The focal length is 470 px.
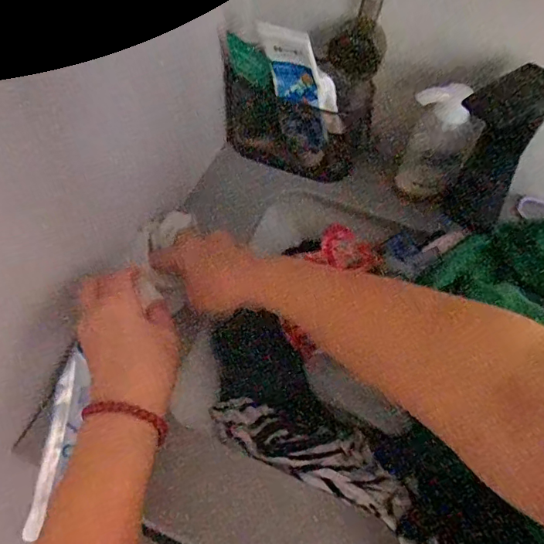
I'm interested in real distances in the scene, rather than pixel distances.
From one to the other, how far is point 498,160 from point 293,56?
0.219 metres

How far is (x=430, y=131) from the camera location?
493 millimetres

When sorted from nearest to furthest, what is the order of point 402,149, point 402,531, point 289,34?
point 402,531 → point 289,34 → point 402,149

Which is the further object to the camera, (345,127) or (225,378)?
(345,127)

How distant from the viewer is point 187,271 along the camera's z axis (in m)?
0.471

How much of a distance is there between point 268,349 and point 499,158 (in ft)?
0.944

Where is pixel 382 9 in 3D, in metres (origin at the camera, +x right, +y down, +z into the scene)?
(0.113, -0.267, 0.478)

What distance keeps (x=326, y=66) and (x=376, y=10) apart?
73 millimetres

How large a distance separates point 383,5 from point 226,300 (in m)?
0.337

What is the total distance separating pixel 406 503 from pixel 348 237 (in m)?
0.269

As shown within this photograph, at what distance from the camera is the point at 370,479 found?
1.261 feet

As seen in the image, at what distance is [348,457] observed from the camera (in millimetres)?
400

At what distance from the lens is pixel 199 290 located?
471 mm

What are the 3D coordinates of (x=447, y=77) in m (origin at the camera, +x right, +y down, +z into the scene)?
(0.175, -0.194, 0.469)

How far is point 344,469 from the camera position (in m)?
0.394

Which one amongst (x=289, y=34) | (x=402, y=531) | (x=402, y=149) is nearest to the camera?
(x=402, y=531)

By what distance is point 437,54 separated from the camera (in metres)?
0.465

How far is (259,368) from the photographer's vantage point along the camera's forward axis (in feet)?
1.495

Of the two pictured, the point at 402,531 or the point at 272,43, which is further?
the point at 272,43

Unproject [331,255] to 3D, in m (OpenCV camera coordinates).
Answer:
(0.063, -0.018, 0.497)

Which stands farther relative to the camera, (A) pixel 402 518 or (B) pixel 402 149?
(B) pixel 402 149

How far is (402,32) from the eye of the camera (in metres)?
0.477

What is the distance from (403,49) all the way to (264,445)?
0.415 m
